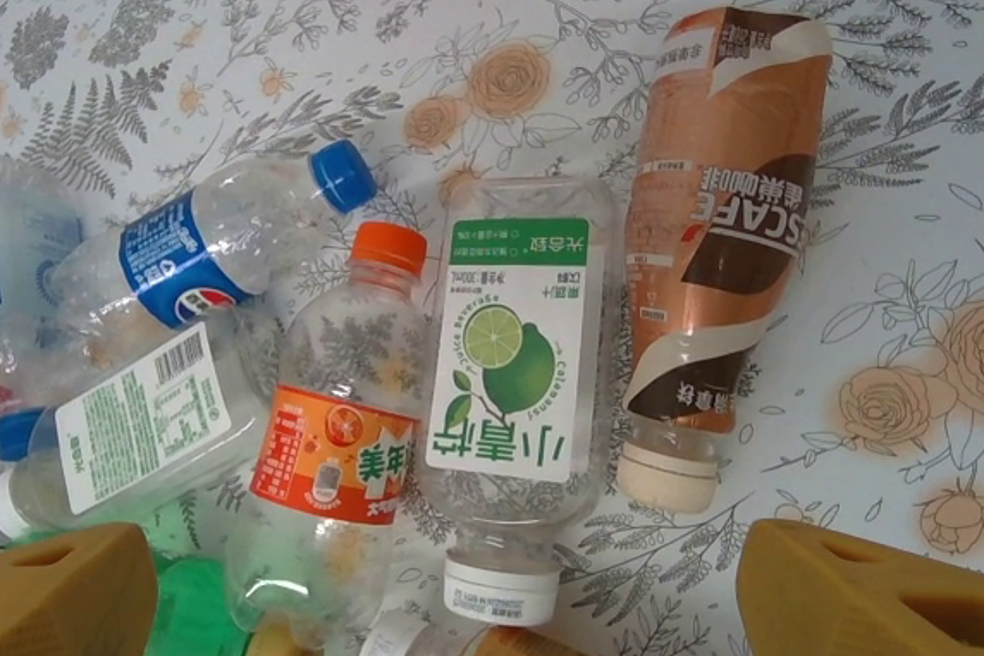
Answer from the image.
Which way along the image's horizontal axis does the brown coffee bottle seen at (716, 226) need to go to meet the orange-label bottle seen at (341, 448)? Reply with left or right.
left
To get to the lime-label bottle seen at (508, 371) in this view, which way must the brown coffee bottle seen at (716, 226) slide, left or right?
left
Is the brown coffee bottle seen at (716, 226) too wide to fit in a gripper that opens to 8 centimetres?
No
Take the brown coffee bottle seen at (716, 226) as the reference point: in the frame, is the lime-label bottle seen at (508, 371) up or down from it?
down
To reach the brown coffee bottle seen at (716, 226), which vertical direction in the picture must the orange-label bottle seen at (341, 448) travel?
up
